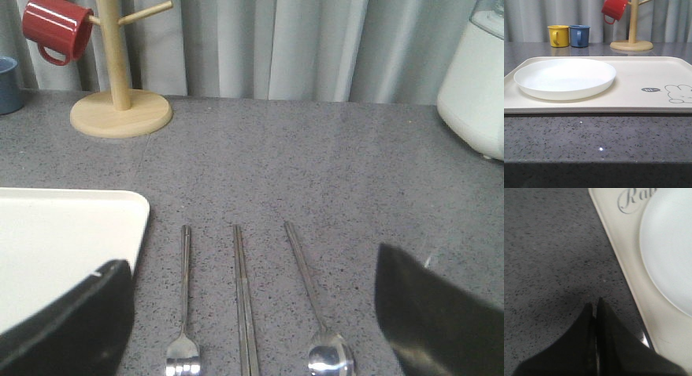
[INFO] depth to the white appliance near (476,87) (centimetres): 52.9
[INFO] the tray near (64,227) z-depth (centimetres): 40.1
[INFO] point (28,47) rearward offset from point (115,204) (centimetres): 19.1
[INFO] depth of point (463,182) (centimetres): 51.2
[INFO] direct distance point (475,171)–point (78,246) (centimetres): 50.6
[INFO] point (81,134) distance to camera (centimetres): 55.3
[INFO] point (142,147) or point (78,246) in front: point (78,246)
[INFO] point (475,171) distance to camera (centimetres): 53.6
